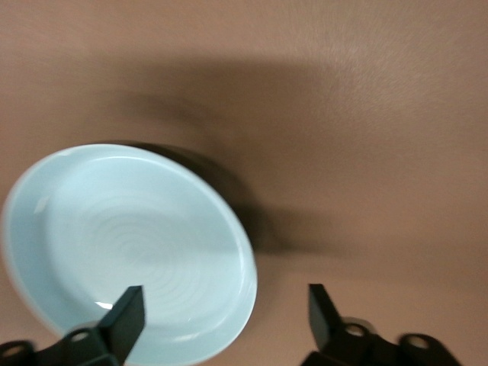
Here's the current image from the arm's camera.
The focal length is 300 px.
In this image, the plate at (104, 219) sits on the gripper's left.
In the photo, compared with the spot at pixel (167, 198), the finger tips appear lower.
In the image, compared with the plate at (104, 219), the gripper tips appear lower.
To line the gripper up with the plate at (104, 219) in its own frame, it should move 9 centimeters to the left and 3 centimeters up.
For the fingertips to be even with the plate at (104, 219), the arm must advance 6 centimeters.
